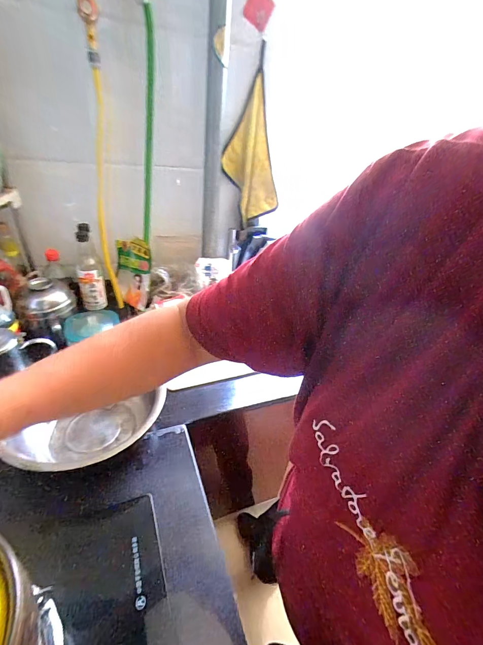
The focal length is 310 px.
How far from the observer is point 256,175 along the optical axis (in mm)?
943

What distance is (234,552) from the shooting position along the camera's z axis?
1205mm

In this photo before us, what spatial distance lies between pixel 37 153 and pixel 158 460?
1410 millimetres

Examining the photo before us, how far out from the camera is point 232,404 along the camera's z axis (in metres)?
0.718

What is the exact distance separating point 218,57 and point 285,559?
979 mm

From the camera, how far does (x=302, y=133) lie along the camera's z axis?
918 millimetres

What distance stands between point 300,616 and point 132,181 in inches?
40.20

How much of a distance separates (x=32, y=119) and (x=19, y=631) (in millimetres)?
1488

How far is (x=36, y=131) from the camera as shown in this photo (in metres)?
1.221

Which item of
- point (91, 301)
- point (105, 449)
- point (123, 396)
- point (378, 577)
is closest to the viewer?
point (378, 577)

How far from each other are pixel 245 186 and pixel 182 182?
0.205m

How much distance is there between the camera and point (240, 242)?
110.6cm

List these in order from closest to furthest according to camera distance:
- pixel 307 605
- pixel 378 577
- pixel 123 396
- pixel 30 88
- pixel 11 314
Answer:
pixel 378 577
pixel 123 396
pixel 307 605
pixel 11 314
pixel 30 88

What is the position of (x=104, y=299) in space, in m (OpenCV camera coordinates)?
(-0.400, -0.067, 0.909)

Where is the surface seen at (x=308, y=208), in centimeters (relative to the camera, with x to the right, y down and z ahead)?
(23.3, -39.7, 108.8)

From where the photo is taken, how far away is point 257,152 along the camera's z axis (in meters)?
0.934

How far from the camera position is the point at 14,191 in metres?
0.773

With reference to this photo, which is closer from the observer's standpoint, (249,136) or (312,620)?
(312,620)

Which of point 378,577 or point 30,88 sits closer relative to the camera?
point 378,577

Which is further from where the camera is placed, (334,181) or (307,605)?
(334,181)

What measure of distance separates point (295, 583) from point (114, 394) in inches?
11.93

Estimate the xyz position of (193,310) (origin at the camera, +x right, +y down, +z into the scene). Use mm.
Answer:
(-46, -11, 299)

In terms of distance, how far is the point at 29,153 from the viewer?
4.398 feet
